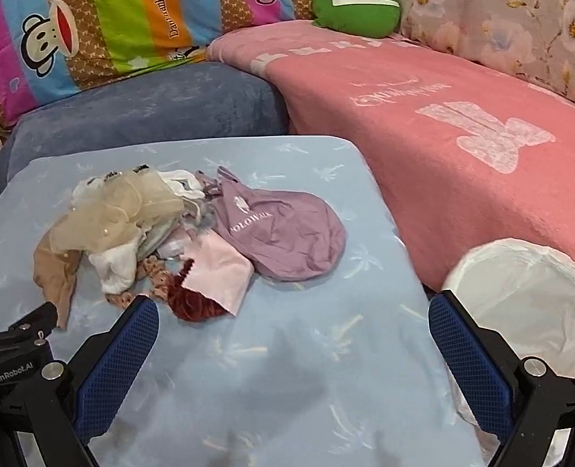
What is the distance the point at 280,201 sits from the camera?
1.195ft

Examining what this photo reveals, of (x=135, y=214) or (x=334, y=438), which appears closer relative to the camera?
(x=334, y=438)

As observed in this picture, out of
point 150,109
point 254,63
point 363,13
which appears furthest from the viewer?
point 363,13

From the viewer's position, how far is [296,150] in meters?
0.526

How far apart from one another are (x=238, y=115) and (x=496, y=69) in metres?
0.850

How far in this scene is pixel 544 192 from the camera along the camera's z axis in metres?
0.375

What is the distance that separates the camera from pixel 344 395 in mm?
245

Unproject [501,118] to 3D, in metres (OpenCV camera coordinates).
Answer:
(0.428, -0.221, 0.543)

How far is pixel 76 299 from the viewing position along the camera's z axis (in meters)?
0.310

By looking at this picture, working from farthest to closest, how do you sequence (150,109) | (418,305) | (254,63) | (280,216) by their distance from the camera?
(254,63)
(150,109)
(280,216)
(418,305)

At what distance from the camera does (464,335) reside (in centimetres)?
8.8

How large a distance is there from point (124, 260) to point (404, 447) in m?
0.291

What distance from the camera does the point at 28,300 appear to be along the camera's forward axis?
0.302 m

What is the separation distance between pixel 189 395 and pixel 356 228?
260 mm

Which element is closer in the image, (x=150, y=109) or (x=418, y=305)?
(x=418, y=305)

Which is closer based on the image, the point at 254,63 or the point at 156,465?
the point at 156,465

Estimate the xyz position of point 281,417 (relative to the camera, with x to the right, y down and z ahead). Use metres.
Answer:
(-0.005, 0.143, 0.232)

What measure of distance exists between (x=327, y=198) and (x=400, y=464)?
1.069 ft

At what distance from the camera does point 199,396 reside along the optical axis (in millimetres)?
244

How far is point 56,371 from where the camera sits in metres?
0.067

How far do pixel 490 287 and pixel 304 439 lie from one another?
30.0cm

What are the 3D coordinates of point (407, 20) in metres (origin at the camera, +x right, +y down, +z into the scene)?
(0.458, -0.803, 1.030)

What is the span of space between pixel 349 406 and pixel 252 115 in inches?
28.89
